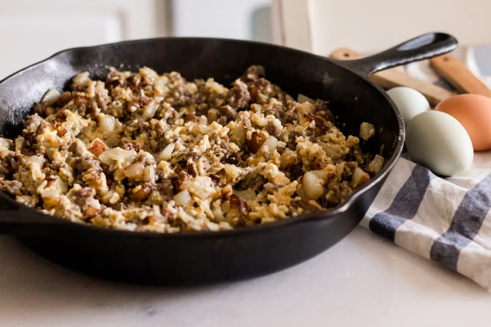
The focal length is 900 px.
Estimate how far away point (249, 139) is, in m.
0.708
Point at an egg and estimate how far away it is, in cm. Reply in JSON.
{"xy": [439, 143], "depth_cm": 70.5}
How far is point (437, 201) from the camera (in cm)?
68.1
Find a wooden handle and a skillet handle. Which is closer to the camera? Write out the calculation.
Wooden handle: at (398, 78), depth ~ 84.7 cm
Skillet handle: at (404, 53), depth ~ 76.0 cm
Depths: 76.0 < 84.7
Closer: skillet handle
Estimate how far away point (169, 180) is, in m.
0.651
